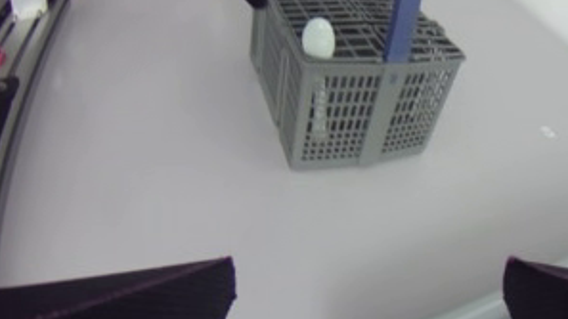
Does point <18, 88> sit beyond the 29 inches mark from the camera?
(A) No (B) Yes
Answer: A
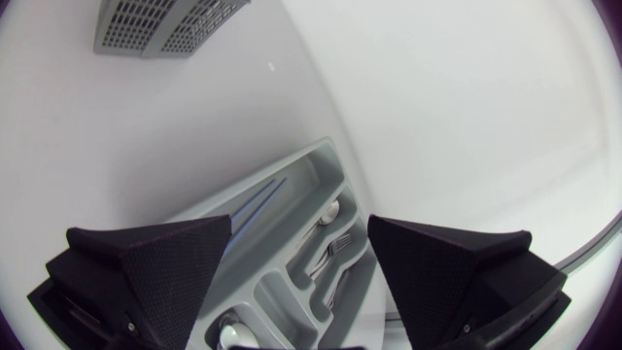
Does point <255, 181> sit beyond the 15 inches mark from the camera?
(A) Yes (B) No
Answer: B
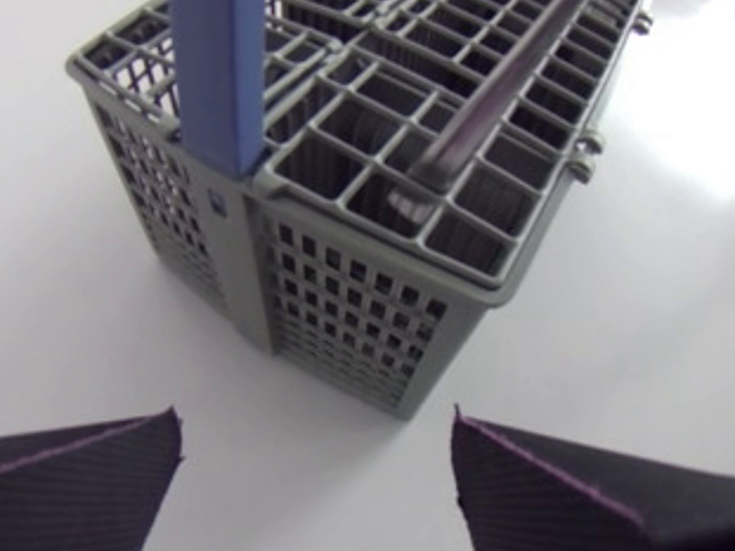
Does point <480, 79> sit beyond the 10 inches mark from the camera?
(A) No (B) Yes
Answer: A
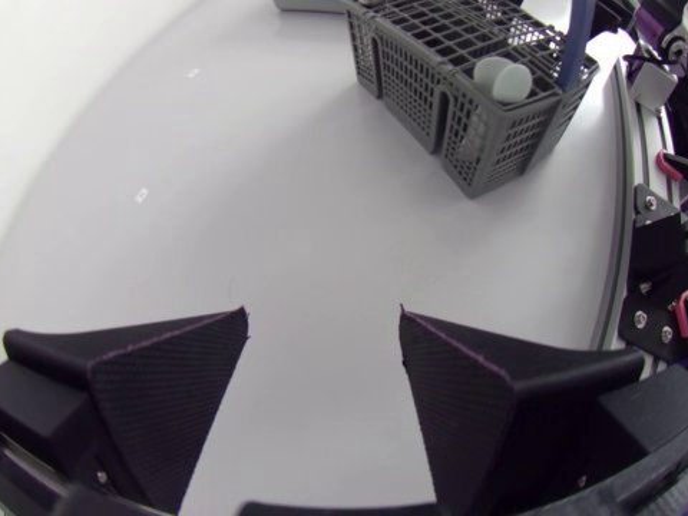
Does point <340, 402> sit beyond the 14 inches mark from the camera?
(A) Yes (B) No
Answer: B
